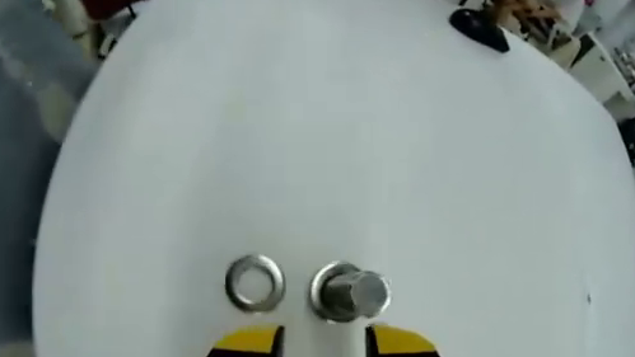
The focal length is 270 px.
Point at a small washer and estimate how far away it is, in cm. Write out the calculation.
Position in the image: (253, 261)
Endpoints: (225, 283), (284, 283)
Size in pixels = 284 − 225 = 59 px
Actual size ≈ 3.6 cm
Distance from the camera = focal length × actual size ÷ size in pixels = 270 × 3.6 ÷ 59 = 16.5 cm
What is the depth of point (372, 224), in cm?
17.8
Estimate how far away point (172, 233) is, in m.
0.16
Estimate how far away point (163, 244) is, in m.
0.15
